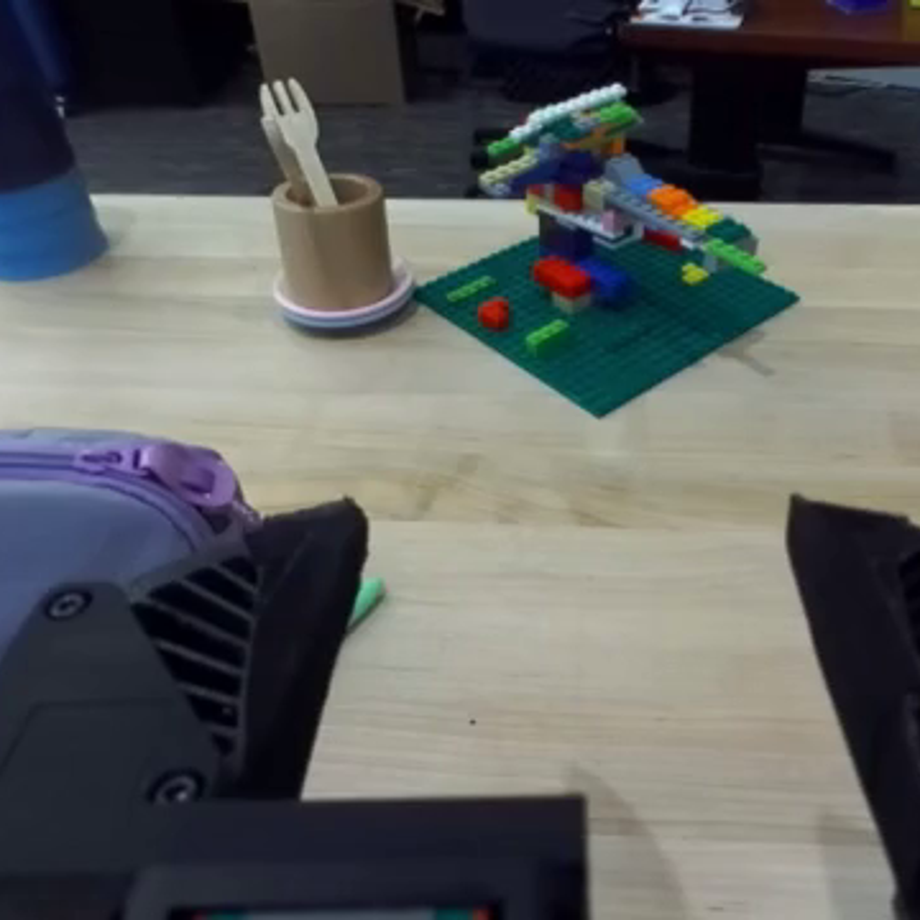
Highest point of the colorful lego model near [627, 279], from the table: 3.9 in
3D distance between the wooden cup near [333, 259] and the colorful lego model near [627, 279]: 6.2 in
